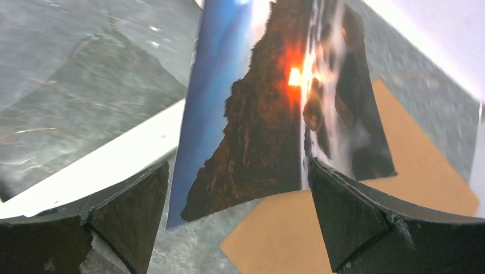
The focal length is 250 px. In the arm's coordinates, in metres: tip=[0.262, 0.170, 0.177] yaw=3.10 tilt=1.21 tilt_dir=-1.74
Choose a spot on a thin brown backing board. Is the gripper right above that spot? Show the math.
Thin brown backing board: at (273, 245)
Spot straight below the gripper: (196, 189)
Offset right in the image ≈ 0.103 m
Offset up in the image ≈ -0.067 m
Image right, in the arm's axes = (cos(yaw), sin(yaw)) = (cos(3.10), sin(3.10)) = (-0.999, 0.042)
Image up, in the arm's axes = (-sin(yaw), cos(yaw)) = (-0.042, -0.999)
Move = offset right × image right + offset up × image up = 0.103 × (-0.999, 0.042) + (-0.067) × (-0.042, -0.999) = (-0.100, 0.071) m
Goal = tip + move = (0.262, 0.170) + (-0.100, 0.071) = (0.162, 0.241) m
Length of the move = √((-0.100)² + 0.071²) = 0.123 m
Lined up (within 0.02 m)? 0.123 ≥ 0.02, so no
